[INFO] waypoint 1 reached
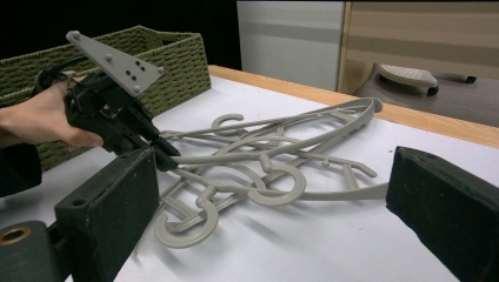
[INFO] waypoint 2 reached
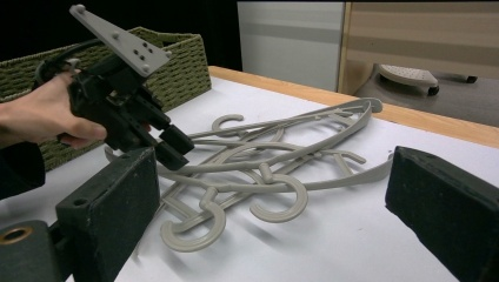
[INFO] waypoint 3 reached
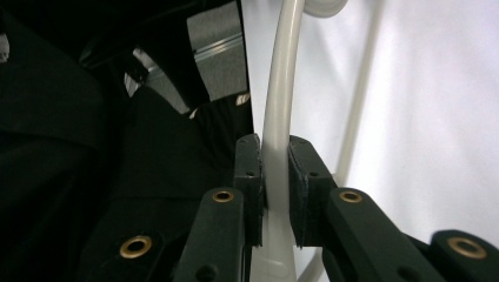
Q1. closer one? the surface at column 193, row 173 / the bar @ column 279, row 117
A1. the bar @ column 279, row 117

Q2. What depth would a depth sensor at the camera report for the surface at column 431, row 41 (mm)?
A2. 224 millimeters

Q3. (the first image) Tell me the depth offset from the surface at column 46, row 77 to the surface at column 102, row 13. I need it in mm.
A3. 770 millimeters

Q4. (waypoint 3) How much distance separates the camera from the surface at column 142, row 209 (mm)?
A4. 272 millimeters

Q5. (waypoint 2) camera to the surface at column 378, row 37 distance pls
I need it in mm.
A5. 1297 millimeters

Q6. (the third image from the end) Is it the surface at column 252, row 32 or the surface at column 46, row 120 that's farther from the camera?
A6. the surface at column 252, row 32

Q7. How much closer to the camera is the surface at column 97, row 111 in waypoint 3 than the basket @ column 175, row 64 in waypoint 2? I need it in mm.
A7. 196 millimeters

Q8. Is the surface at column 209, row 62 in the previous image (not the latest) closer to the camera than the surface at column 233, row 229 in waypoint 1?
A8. no

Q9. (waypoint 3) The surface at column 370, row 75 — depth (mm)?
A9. 231 millimeters

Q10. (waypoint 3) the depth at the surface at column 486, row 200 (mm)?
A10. 156 millimeters

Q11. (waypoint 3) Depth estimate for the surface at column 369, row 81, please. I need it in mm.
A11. 228 millimeters

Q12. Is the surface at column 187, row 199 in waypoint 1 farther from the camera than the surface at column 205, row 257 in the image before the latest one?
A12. yes

